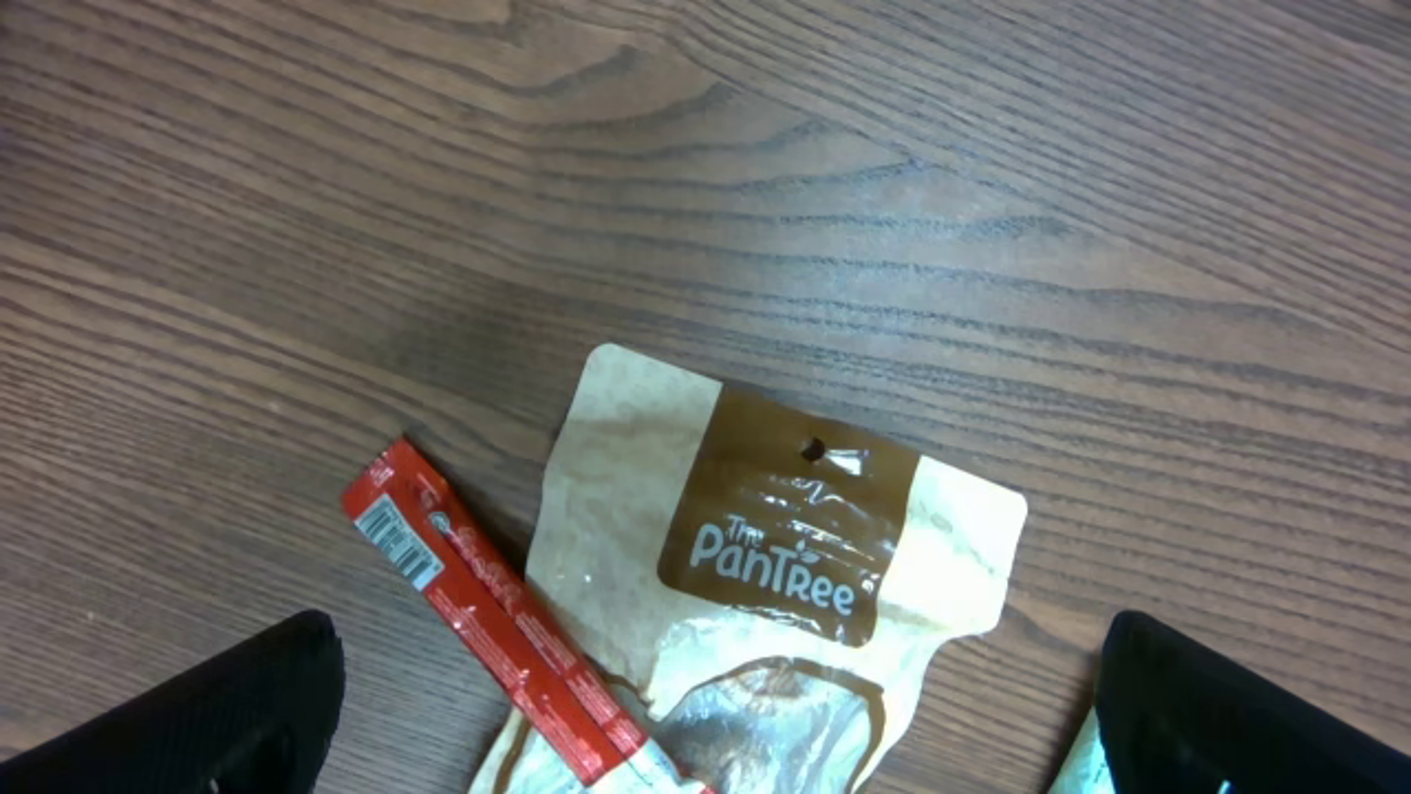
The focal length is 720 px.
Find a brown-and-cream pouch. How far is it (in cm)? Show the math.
Pixel: (766, 554)
Edges: (539, 524), (929, 658)
Apparent span = sqrt((929 - 539)^2 + (658 - 524)^2) = 412 px
Physical span: about 13.4 cm
Depth = focal length * physical span / apparent span = 720 * 13.4 / 412 = 23.4 cm
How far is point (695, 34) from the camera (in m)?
0.217
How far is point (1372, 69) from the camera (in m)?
0.223
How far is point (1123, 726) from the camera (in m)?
0.082
